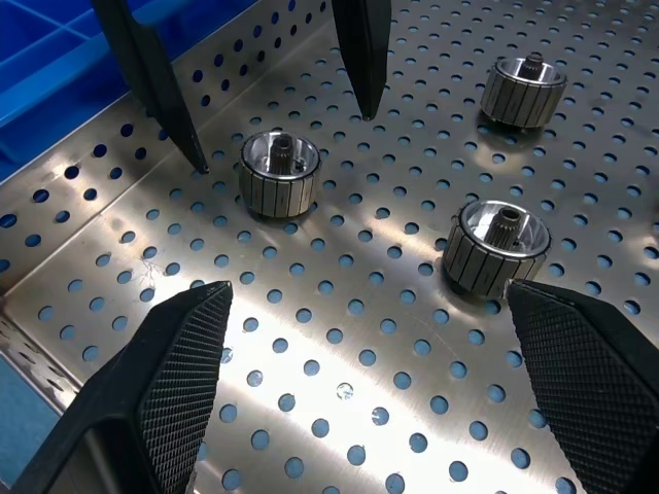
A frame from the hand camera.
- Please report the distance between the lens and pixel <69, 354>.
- 169 millimetres
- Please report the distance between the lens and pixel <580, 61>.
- 277 millimetres
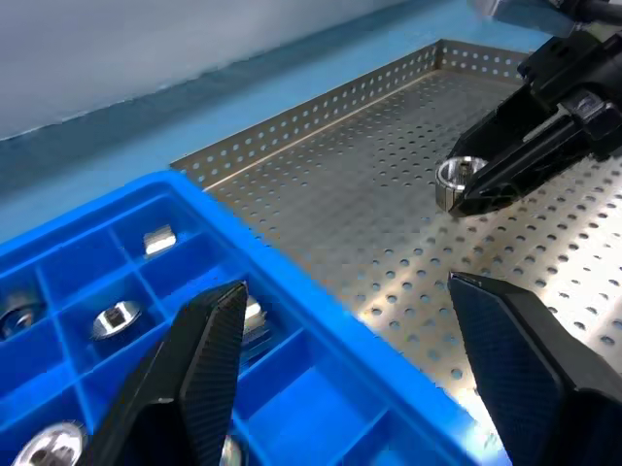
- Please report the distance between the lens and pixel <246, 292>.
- 107 millimetres
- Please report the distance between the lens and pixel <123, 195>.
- 268 millimetres
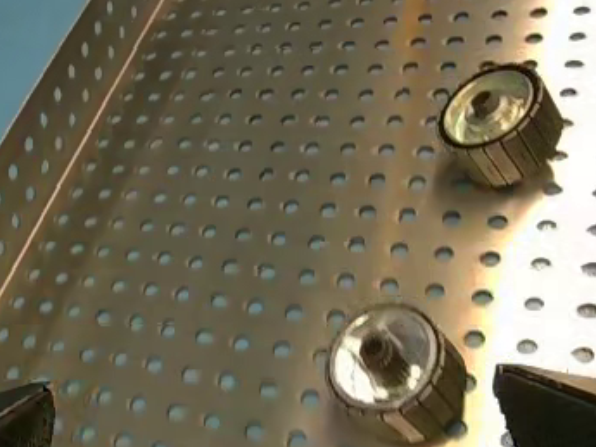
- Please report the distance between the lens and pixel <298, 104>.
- 342 millimetres
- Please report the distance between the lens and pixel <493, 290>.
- 256 millimetres
